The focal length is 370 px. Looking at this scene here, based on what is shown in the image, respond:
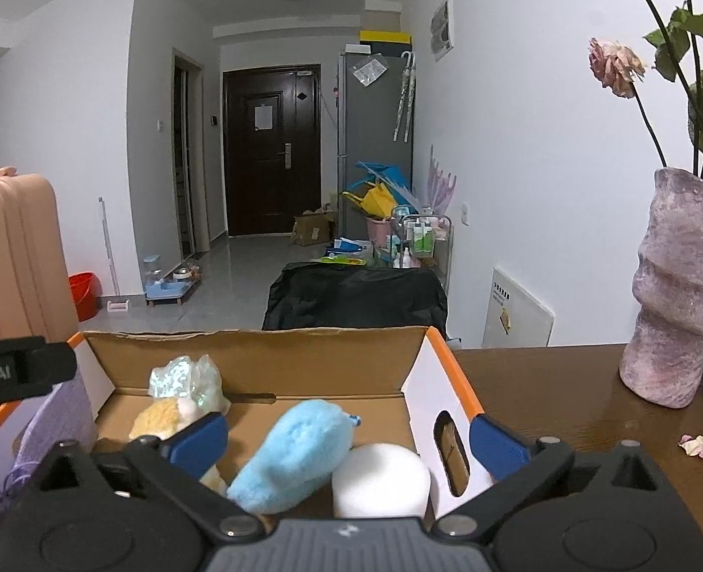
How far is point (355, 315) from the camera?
40.77 inches

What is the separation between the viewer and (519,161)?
1.06m

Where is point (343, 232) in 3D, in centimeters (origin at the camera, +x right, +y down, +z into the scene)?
(-6.4, -42.1, 291.7)

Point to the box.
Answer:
[258, 358]

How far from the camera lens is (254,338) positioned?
29.4 cm

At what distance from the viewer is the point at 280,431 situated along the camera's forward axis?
17.8 centimetres

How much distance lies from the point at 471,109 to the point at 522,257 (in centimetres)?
76.1

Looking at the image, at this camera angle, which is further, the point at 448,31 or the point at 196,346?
the point at 448,31

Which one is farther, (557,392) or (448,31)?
(448,31)

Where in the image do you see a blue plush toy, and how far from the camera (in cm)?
[293, 454], 16.8 cm

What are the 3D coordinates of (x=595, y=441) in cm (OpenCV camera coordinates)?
(21.0, 12.6, 24.9)

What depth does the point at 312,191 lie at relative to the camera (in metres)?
4.44

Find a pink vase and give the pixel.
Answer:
[681,292]

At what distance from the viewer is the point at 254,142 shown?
416.8 cm

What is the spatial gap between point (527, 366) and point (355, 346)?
0.669 ft

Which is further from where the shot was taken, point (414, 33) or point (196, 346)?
point (414, 33)

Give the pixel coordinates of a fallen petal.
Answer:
[696,444]

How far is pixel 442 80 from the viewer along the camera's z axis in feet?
5.92

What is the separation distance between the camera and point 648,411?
0.28 metres

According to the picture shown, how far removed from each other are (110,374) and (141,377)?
38 millimetres

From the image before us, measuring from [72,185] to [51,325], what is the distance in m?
2.56

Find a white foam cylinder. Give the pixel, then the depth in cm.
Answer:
(382,480), 19.4 cm
